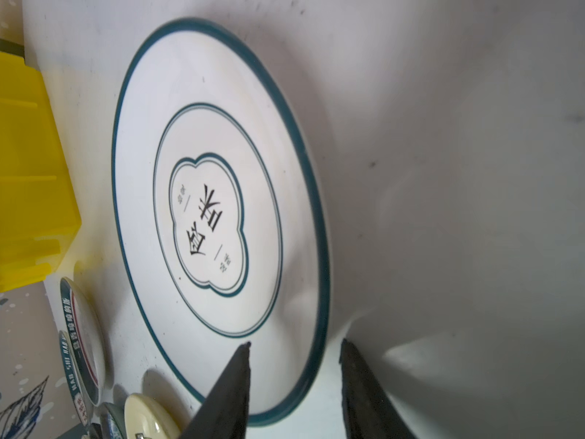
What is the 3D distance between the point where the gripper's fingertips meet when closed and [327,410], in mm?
35

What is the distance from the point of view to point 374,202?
0.258 ft

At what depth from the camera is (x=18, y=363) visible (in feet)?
2.164

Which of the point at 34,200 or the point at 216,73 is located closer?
the point at 216,73

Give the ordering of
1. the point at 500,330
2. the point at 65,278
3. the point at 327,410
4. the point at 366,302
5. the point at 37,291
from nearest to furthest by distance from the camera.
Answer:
the point at 500,330 → the point at 366,302 → the point at 327,410 → the point at 65,278 → the point at 37,291

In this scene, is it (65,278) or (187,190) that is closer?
(187,190)

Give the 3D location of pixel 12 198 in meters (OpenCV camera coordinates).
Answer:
(-0.322, -0.023, 0.288)

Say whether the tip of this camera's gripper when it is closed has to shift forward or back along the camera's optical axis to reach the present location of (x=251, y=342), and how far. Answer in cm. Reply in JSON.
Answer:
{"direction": "forward", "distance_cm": 3.1}

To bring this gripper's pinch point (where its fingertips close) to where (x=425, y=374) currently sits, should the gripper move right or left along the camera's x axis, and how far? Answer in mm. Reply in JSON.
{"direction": "right", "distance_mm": 42}

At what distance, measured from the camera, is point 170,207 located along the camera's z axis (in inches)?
6.17

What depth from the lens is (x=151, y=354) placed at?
23.8 cm

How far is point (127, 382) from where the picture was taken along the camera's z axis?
12.06 inches

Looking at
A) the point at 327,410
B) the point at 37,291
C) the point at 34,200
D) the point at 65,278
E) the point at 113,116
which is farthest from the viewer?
the point at 37,291

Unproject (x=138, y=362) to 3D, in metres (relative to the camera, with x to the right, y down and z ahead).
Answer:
(-0.163, 0.142, 0.266)

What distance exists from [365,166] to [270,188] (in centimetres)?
3.8

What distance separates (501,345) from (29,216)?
43.4 centimetres

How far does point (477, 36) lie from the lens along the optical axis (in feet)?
0.185

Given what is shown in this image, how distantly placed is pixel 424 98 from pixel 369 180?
1.00 inches

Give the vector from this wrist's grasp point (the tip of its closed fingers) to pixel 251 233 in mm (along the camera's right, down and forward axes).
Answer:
(-19, -43, 17)

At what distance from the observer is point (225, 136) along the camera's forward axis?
10.9cm

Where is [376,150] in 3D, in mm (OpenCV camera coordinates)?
(26, -20, 75)

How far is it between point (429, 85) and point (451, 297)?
2.17 inches

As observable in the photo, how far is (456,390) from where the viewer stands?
73mm

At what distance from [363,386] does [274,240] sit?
5.6cm

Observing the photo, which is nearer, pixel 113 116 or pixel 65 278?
pixel 113 116

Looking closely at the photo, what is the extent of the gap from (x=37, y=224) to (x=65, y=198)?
4.0cm

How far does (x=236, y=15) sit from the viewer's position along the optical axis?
0.335 ft
